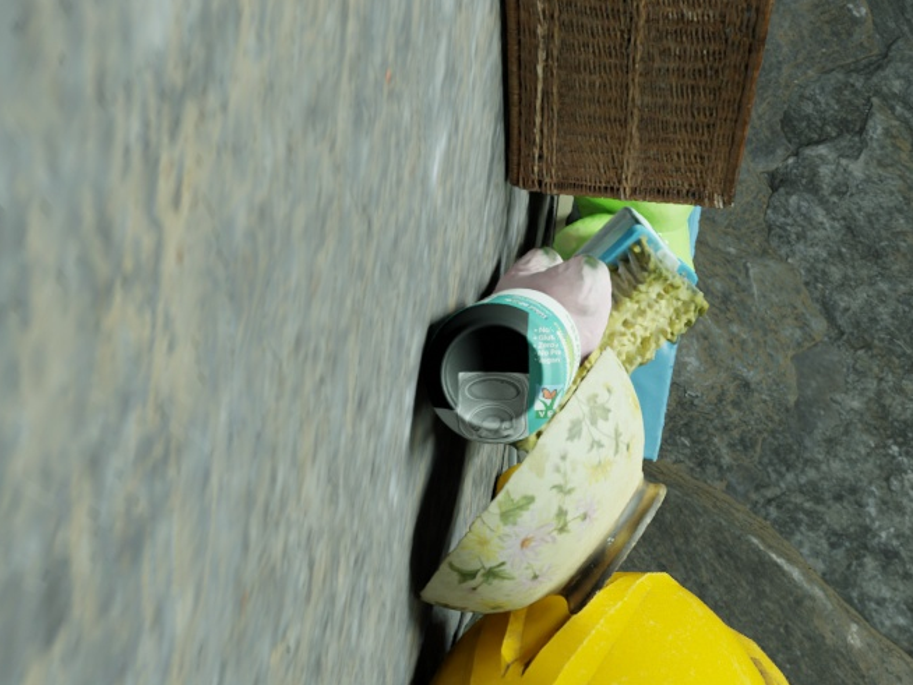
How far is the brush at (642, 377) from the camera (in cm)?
69.2
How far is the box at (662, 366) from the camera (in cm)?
112.3
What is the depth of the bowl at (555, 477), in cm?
59.3
